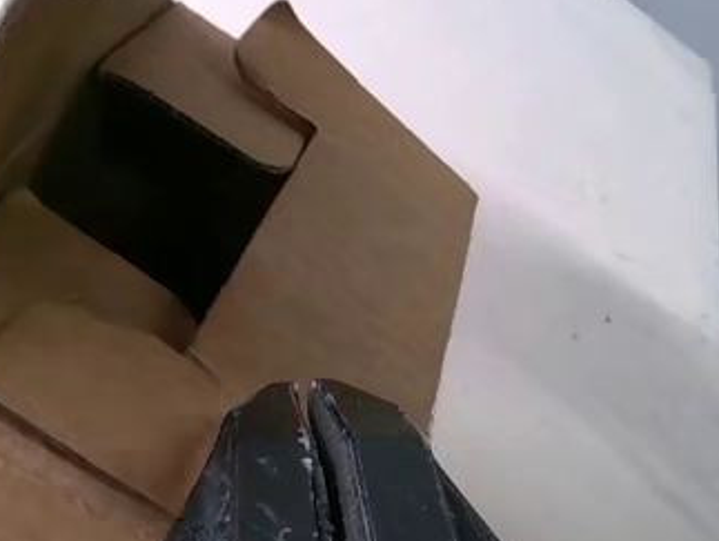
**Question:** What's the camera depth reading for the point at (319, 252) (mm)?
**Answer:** 128

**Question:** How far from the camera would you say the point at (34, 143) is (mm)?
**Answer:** 108

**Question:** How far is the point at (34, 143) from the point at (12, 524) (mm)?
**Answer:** 47

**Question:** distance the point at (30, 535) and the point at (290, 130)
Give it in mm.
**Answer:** 77

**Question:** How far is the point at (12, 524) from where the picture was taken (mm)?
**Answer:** 93

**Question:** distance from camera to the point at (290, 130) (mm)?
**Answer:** 144

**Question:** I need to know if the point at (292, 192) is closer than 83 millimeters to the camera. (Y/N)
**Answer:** N.

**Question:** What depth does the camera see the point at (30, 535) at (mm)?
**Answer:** 93

